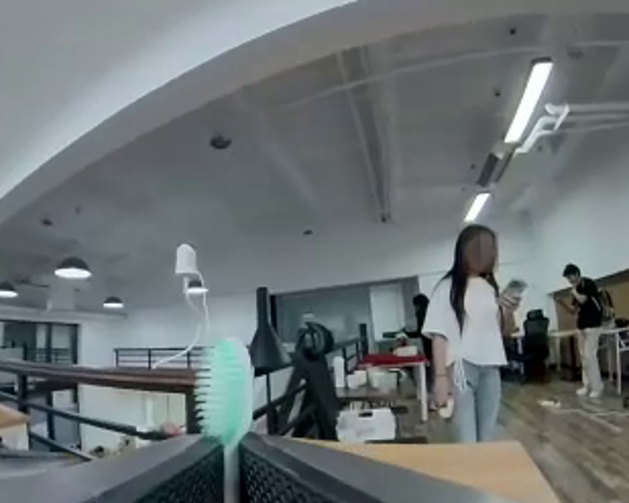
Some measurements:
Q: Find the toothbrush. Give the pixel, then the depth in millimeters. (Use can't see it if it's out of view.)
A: (226, 422), 90 millimetres
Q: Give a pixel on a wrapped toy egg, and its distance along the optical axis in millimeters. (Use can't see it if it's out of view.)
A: can't see it
